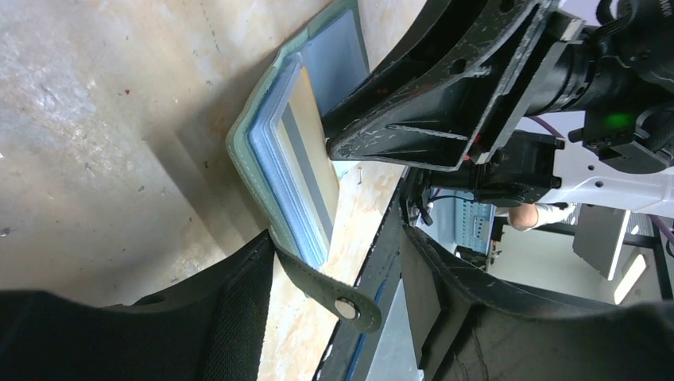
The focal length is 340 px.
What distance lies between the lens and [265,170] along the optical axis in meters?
0.134

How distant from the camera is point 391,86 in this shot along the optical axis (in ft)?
0.662

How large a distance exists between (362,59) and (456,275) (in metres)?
0.191

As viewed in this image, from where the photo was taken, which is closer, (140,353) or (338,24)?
(140,353)

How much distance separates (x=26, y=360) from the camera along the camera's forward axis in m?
0.034

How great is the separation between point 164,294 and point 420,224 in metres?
0.443

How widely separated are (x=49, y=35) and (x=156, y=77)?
0.097 feet

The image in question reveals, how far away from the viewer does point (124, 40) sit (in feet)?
0.336

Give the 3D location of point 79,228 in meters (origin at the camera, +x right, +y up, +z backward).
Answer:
(-0.076, -0.011, -0.099)

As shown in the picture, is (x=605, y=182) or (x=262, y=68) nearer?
(x=262, y=68)

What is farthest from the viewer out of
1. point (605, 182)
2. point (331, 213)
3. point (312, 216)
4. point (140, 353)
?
point (605, 182)

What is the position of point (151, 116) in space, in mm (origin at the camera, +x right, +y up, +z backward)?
(-64, 25, -114)

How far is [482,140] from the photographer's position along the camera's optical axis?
204 mm

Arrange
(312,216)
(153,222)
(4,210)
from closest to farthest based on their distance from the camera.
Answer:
(4,210)
(153,222)
(312,216)

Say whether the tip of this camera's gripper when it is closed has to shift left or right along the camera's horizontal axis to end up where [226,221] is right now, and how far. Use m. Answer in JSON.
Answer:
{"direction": "left", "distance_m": 0.052}

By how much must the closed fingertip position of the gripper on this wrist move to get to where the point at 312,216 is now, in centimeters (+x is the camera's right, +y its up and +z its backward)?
(-1.5, 0.7, -2.1)

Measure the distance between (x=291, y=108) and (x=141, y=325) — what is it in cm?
11.9

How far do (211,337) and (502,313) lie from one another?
0.057 meters

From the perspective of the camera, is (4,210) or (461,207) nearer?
(4,210)

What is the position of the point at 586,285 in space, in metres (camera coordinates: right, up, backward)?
(3.436, -1.335, -4.775)

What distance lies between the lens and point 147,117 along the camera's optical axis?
0.112 metres

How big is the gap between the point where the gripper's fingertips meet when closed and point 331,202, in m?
0.054

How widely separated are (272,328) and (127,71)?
0.153 meters

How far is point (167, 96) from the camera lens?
11.8 cm

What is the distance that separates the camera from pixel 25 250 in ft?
0.288

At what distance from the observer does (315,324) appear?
0.821 feet

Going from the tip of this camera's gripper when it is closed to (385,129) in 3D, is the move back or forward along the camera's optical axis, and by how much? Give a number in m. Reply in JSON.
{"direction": "forward", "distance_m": 0.040}
